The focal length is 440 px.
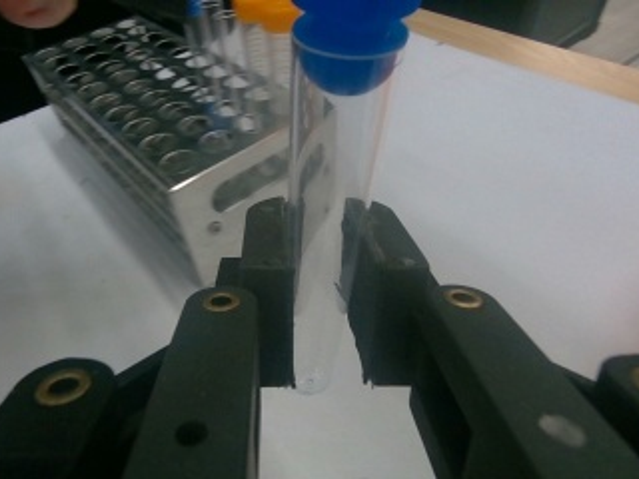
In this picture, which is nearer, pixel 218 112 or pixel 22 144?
pixel 218 112

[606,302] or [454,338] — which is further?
[606,302]

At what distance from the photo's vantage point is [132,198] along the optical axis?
0.928 ft

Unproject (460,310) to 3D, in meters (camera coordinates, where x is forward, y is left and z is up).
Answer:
(0.073, -0.023, -0.012)

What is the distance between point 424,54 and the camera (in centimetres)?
43.6

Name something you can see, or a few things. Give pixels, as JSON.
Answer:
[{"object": "clear blue-capped plastic tube", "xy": [332, 200]}]

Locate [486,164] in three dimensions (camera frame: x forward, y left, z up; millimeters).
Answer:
(316, -117, 53)

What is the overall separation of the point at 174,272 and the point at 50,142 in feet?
0.694

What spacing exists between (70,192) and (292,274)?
0.306 m

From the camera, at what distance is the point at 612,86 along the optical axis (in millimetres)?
413

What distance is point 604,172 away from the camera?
30.3 cm

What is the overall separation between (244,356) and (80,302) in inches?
9.09

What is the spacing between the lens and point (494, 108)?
1.194 ft

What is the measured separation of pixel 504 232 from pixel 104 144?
250 millimetres

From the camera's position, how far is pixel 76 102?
0.267m

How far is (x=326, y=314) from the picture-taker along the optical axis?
0.093 m

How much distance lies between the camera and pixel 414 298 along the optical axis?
0.080m

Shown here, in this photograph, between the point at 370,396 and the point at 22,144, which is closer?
the point at 370,396
